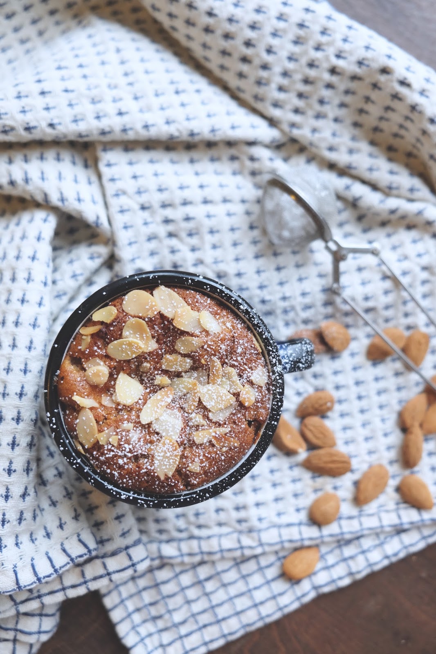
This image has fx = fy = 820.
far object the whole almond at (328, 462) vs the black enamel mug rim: The whole almond.
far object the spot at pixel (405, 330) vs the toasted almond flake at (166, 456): The spot at pixel (405, 330).
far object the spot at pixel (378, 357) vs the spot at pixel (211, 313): The spot at pixel (378, 357).
